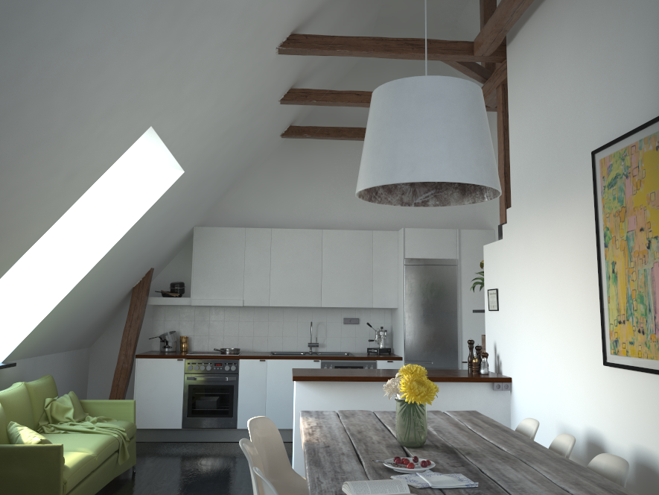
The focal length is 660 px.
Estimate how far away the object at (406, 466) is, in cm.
258.9
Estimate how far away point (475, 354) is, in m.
5.420
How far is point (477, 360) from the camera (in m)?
5.331
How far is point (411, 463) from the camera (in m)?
2.587
